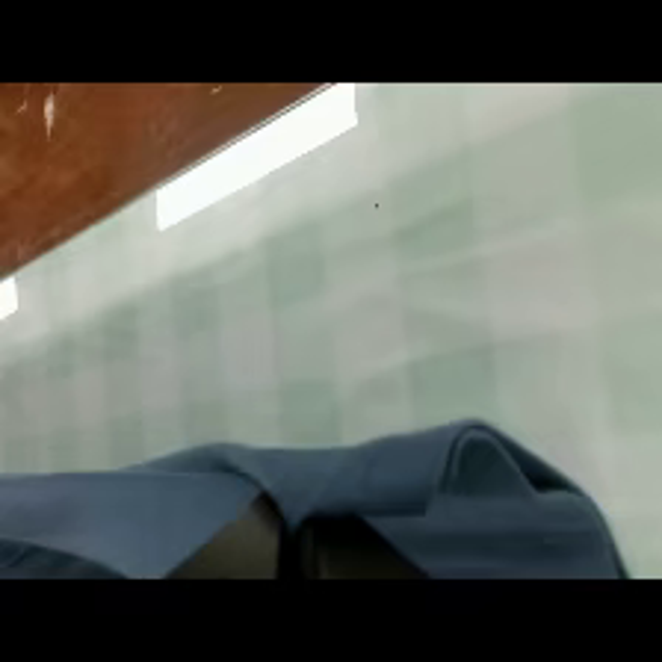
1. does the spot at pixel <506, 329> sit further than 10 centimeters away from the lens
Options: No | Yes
Yes
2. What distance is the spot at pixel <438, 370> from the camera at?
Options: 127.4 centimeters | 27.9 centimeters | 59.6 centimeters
27.9 centimeters
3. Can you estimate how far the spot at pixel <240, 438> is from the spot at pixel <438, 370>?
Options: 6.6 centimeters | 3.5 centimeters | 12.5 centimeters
12.5 centimeters
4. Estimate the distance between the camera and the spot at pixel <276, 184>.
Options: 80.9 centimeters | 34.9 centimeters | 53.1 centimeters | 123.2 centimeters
34.9 centimeters
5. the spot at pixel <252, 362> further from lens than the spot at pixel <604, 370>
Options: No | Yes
Yes
